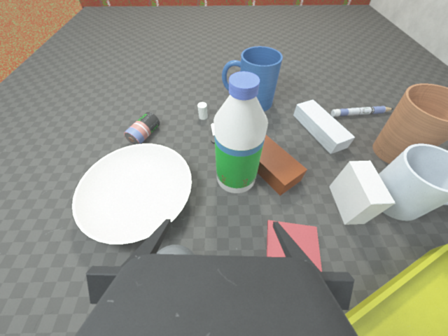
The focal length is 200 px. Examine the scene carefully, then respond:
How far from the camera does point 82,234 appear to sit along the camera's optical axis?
0.282m

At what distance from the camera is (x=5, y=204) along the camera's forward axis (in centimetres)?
30.8

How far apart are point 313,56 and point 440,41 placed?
1.138 ft

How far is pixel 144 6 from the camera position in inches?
32.27

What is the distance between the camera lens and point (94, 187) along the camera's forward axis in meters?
0.306

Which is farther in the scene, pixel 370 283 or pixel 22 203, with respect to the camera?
pixel 22 203

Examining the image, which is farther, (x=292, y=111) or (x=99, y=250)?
(x=292, y=111)

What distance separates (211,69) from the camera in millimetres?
536

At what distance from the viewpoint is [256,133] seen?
22.4cm

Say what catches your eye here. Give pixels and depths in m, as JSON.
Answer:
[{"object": "block", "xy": [279, 167], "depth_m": 0.310}, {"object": "battery", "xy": [142, 128], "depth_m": 0.364}, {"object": "bottle", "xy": [239, 134], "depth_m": 0.221}, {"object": "cap", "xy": [202, 111], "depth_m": 0.402}, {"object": "key", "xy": [212, 137], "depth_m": 0.387}, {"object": "tile", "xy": [300, 236], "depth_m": 0.276}]

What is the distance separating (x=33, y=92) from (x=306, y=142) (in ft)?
2.035

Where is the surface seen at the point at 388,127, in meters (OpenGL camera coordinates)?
(0.265, 0.065, -0.329)

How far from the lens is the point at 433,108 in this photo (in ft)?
1.061

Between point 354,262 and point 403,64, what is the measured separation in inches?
23.31

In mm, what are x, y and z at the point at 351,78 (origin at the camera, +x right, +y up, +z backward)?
(319, 226, -513)

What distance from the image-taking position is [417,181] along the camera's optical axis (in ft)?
0.797

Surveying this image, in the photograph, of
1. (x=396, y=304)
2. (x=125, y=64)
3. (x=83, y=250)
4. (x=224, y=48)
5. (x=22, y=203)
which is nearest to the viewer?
(x=396, y=304)

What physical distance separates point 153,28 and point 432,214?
85.6 centimetres
